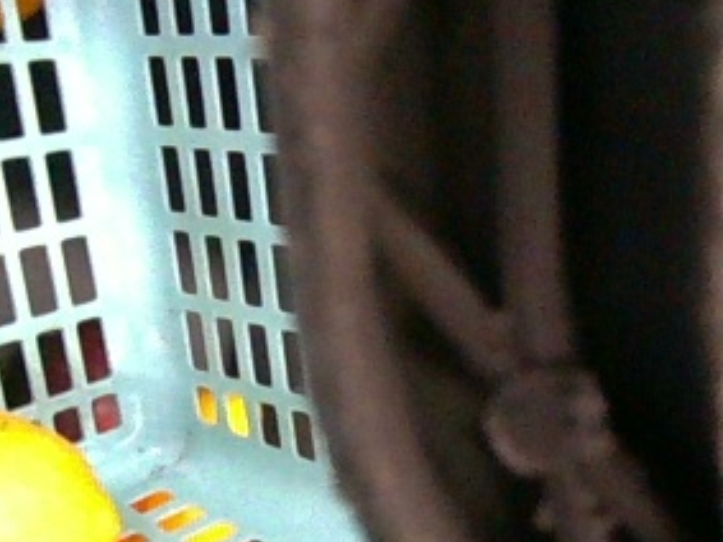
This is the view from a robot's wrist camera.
What's the z-distance of the surface at (44, 251) from the camera?

Approximately 34.5 centimeters

Give me the depth of the surface at (26, 279).

Approximately 34.3 centimeters

Taking 20 centimeters as the threshold, is the surface at (62, 379) beyond it from the camera?

Yep

What is the true 3D distance from the surface at (26, 29) to the surface at (26, 279)?

Approximately 7.6 centimeters

Length of the straight line joining the surface at (62, 379) and the surface at (44, 315)?

Approximately 2.5 centimeters

Tell me how far into the scene the surface at (113, 239) sits, measured from the camera.

Approximately 35.2 centimeters

